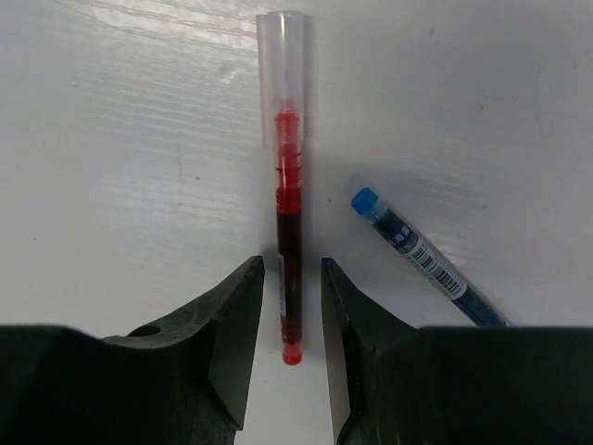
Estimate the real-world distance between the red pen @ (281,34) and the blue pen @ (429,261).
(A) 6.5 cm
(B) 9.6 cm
(B) 9.6 cm

